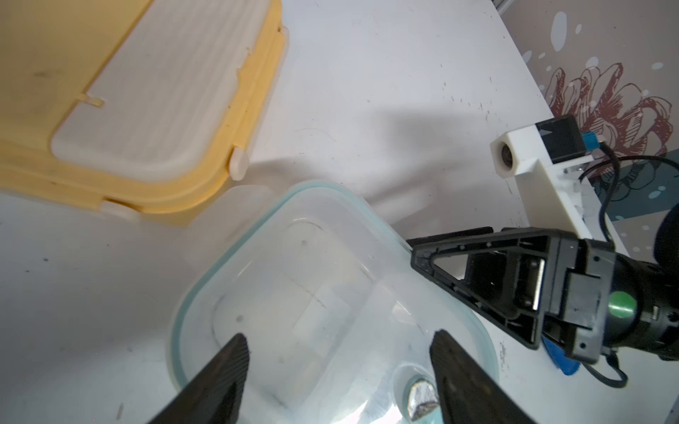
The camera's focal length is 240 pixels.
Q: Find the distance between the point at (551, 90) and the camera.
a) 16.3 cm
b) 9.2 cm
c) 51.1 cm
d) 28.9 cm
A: c
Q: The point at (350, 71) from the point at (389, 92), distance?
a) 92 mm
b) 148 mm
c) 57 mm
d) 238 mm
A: c
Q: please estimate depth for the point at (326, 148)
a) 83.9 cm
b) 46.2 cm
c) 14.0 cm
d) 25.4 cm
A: d
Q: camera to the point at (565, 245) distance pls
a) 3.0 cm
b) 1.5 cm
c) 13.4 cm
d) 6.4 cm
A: c
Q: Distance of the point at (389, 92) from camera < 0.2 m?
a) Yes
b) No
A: b
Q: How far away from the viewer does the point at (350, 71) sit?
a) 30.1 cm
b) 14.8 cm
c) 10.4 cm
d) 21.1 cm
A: a
